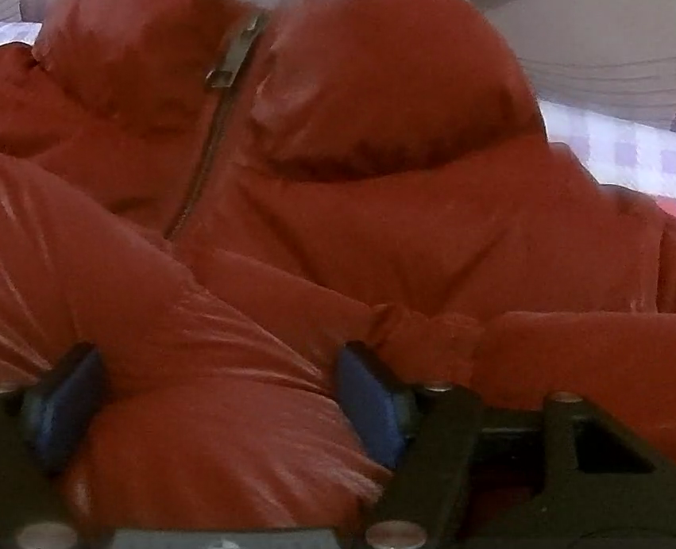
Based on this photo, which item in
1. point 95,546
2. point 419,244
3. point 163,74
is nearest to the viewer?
point 95,546

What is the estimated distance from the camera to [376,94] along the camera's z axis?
18.3 cm

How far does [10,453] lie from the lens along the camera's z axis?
69 mm

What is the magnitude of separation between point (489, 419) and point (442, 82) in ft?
0.412

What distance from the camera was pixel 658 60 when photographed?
0.768 ft

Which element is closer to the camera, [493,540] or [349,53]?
[493,540]

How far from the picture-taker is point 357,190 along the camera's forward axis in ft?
0.601

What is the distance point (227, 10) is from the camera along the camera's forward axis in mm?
222

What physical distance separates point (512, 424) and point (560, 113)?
235 millimetres

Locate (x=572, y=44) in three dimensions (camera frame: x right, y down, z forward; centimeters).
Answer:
(11.6, -10.6, 25.2)

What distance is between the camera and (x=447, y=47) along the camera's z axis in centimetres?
18.5

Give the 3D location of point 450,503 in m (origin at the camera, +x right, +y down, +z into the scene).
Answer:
(0.015, 0.028, 0.068)

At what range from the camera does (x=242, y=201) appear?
0.617ft

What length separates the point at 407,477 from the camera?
7.4 cm

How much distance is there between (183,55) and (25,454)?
18.7 cm

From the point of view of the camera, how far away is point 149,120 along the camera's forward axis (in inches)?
8.62

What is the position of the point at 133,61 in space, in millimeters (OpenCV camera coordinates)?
(-80, -85, 214)

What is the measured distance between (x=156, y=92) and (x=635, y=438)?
0.204 metres

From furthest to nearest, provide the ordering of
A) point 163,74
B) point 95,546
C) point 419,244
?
point 163,74 > point 419,244 > point 95,546

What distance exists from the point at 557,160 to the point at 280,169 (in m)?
0.097

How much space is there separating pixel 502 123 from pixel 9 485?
0.181 m

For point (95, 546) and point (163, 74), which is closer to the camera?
point (95, 546)

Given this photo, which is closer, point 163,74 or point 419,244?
point 419,244
